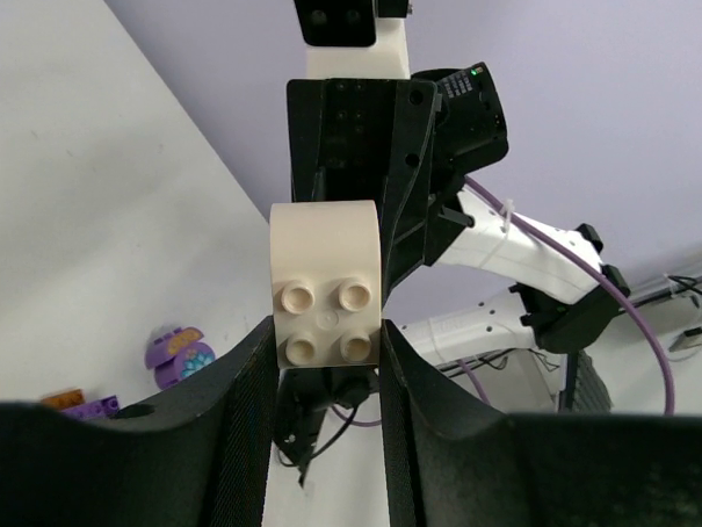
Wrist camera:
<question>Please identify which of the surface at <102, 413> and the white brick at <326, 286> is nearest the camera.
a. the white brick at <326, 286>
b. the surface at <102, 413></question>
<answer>a. the white brick at <326, 286></answer>
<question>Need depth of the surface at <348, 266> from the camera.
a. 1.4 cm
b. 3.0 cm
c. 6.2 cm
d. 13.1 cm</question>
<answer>d. 13.1 cm</answer>
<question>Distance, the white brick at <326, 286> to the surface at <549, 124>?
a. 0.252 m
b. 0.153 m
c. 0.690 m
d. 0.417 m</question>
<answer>c. 0.690 m</answer>
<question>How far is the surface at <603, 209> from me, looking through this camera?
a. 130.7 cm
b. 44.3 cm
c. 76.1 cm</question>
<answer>c. 76.1 cm</answer>
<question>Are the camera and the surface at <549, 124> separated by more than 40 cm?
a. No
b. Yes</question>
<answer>b. Yes</answer>
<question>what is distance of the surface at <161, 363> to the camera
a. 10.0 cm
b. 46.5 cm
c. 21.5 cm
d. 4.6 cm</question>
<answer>b. 46.5 cm</answer>
